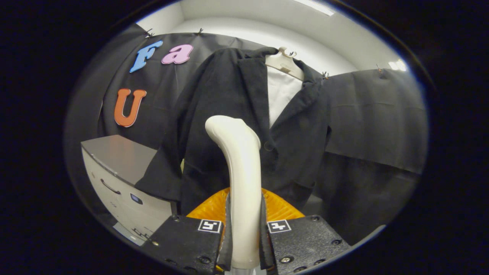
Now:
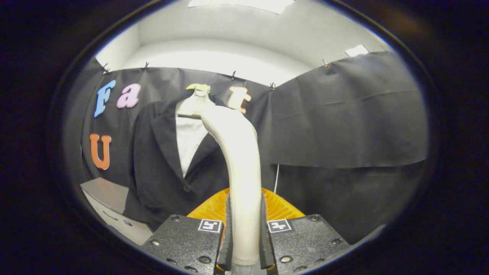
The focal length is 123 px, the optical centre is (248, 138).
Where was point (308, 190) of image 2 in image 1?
[344, 182]
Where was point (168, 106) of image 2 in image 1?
[260, 52]
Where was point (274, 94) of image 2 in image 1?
[327, 82]
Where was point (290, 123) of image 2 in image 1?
[343, 112]
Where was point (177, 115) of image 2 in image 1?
[266, 64]
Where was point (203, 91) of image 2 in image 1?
[289, 54]
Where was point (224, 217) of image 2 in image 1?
on the gripper
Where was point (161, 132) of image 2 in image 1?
[252, 72]
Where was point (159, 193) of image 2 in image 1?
hidden
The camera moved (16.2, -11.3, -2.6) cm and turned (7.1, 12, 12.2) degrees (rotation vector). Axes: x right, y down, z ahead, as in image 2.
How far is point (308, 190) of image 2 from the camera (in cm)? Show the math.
Same point in image 1: (344, 182)
Lens distortion: too large to triangulate
Depth ≈ 64.1 cm
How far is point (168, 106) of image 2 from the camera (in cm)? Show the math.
Same point in image 1: (260, 52)
Lens distortion: too large to triangulate
Depth ≈ 30.6 cm
